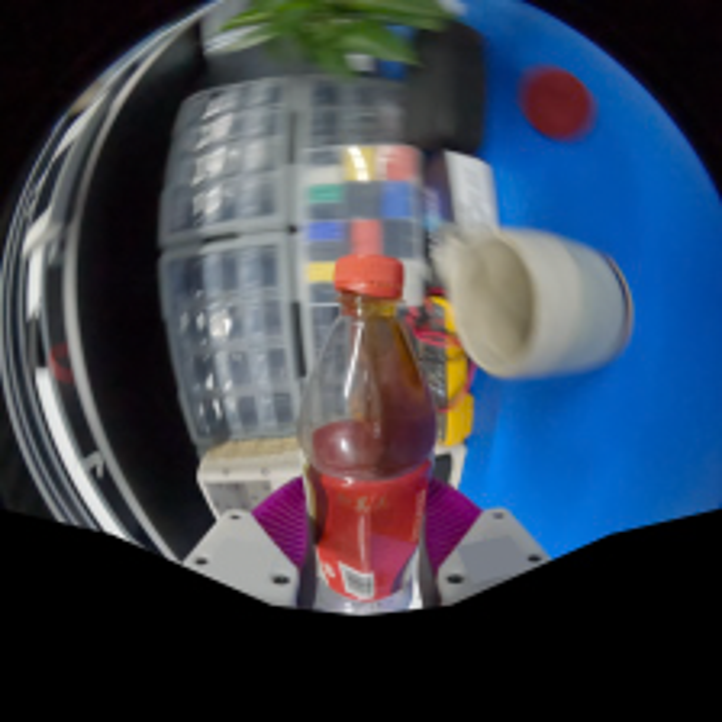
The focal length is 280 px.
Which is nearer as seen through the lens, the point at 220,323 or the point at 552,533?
the point at 552,533

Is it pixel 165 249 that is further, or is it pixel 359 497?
pixel 165 249

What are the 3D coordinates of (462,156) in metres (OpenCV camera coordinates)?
(0.097, -0.197, 0.206)

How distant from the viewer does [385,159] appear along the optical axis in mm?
256

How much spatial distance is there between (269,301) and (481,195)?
27.1 centimetres

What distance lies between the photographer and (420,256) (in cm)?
29.2

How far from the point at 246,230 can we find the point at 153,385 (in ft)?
0.914

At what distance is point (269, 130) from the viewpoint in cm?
26.3

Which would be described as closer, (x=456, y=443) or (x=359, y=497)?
(x=359, y=497)

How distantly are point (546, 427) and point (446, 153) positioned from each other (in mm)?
272

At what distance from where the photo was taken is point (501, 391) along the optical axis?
273mm

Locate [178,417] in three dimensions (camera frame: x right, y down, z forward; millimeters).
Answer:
(-324, 102, 411)

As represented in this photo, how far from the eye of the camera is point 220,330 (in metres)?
0.327

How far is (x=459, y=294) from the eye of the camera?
0.501 feet

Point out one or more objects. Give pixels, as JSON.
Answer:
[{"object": "clear plastic bottle", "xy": [365, 436]}, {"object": "white cup", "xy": [536, 298]}]

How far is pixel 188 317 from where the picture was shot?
1.014 ft

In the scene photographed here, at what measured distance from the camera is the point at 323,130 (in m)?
0.278

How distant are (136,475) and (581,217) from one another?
0.567 meters
